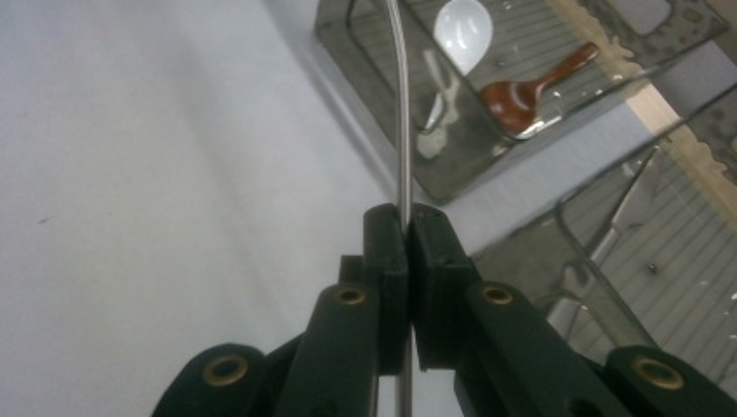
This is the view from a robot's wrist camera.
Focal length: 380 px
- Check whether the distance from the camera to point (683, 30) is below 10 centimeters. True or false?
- false
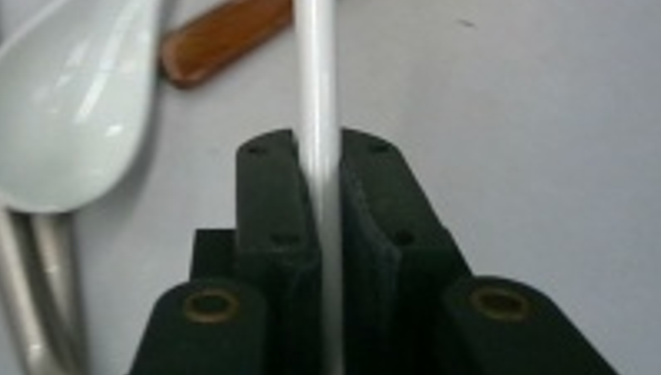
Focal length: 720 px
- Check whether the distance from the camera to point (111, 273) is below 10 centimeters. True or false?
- false
